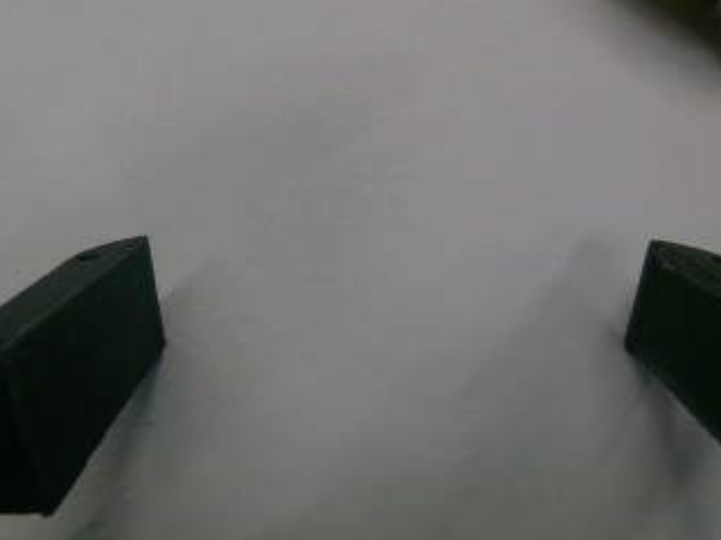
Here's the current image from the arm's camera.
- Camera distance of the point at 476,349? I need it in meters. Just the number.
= 0.098
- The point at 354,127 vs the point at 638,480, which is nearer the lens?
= point at 638,480
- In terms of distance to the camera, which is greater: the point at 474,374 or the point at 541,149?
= point at 541,149
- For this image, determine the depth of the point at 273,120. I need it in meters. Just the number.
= 0.120
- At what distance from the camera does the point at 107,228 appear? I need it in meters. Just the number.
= 0.107
